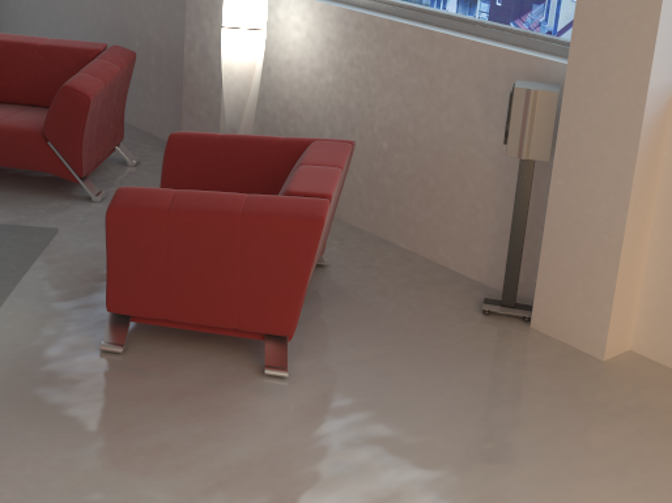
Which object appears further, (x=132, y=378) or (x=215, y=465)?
(x=132, y=378)

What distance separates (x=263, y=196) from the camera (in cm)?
477

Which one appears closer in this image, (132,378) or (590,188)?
(132,378)

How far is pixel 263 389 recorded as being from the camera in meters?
4.74

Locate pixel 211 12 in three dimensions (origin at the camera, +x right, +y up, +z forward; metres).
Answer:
(-0.74, 1.43, 6.82)

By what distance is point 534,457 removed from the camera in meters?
4.46

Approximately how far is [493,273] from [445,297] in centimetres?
31

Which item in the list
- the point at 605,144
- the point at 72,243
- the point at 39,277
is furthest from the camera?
the point at 72,243

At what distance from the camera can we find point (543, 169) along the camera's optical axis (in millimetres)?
5532

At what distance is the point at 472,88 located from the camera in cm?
574

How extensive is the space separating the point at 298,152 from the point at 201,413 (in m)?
1.54

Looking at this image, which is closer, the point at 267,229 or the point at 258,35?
the point at 267,229

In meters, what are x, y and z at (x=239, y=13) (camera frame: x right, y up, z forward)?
(-0.52, 1.30, 6.26)

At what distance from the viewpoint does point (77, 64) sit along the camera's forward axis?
6.98 meters

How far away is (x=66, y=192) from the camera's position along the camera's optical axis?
264 inches

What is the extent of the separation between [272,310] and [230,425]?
59 cm

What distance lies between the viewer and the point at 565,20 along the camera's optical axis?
542 cm

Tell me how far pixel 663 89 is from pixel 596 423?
4.57 feet

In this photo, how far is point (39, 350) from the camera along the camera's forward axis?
487cm

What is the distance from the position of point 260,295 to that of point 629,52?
1814mm

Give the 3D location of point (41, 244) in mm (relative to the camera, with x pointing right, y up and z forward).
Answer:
(-1524, 30, 5912)

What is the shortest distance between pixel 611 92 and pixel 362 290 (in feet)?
5.13

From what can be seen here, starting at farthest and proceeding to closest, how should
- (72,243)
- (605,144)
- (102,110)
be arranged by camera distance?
(102,110)
(72,243)
(605,144)
